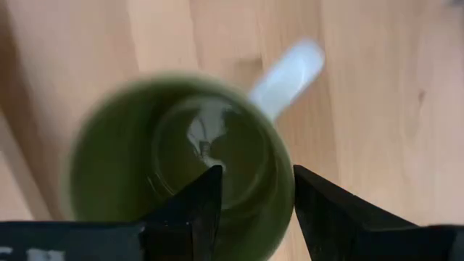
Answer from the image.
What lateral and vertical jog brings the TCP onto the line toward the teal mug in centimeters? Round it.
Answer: Left by 5 centimetres, then up by 0 centimetres
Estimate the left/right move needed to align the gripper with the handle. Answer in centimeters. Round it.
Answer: Right by 3 centimetres
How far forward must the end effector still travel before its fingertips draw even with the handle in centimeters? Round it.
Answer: 8 centimetres
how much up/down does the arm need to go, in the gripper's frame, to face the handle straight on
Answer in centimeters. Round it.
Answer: Up by 4 centimetres
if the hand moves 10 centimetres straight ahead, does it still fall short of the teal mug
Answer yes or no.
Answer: No
